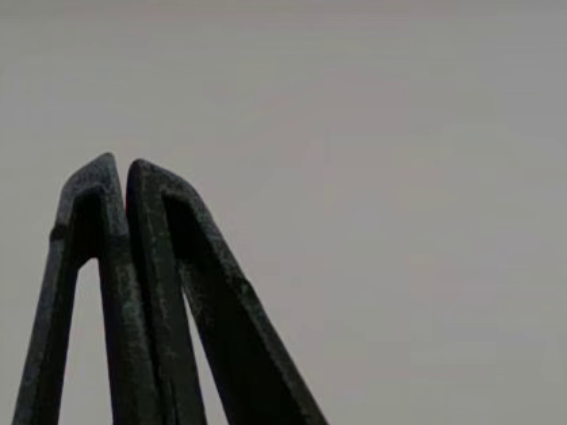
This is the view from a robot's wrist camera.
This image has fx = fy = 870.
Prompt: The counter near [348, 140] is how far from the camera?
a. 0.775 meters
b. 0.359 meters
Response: b.

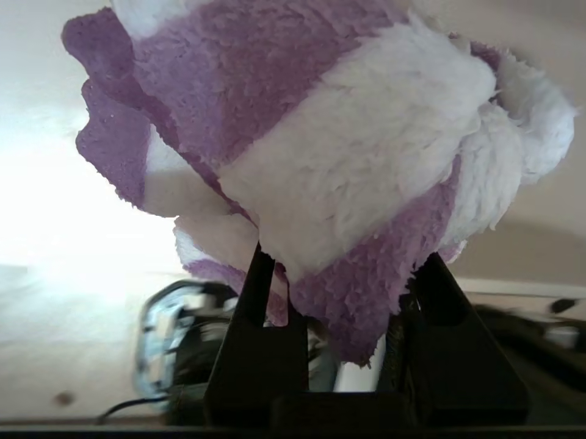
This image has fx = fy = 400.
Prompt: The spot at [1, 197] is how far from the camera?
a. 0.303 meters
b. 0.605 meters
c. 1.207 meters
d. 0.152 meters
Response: a.

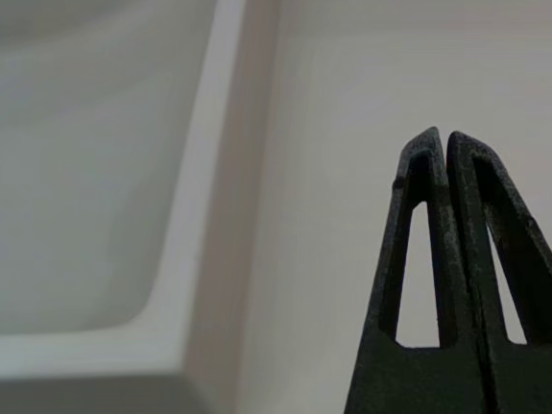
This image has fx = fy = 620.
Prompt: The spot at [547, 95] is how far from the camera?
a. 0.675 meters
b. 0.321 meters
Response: b.

